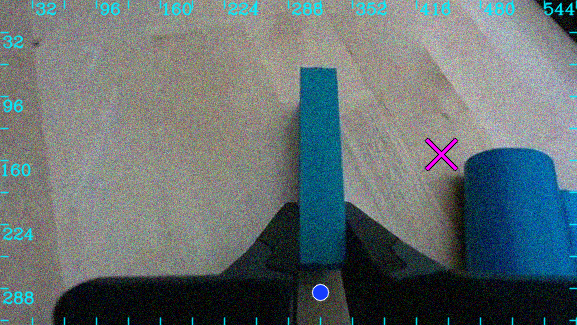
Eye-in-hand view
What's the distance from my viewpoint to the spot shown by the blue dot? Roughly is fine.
Its depth is about 10cm.
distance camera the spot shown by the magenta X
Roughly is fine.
I'd estimate 14cm.
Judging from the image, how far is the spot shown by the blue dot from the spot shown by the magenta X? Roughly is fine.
Around 8cm, point to point.
